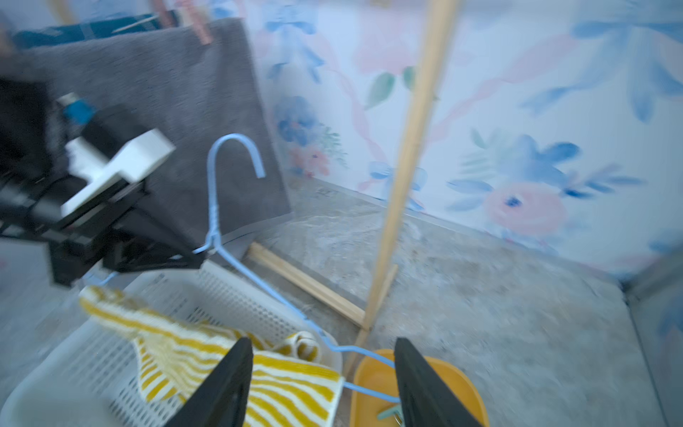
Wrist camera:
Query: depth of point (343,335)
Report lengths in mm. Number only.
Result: 424
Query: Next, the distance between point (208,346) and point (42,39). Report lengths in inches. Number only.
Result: 17.9
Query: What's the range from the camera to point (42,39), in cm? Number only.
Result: 33.1
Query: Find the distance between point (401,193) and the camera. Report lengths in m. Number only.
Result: 0.211
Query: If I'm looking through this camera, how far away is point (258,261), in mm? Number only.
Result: 532
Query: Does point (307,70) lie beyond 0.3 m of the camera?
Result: Yes
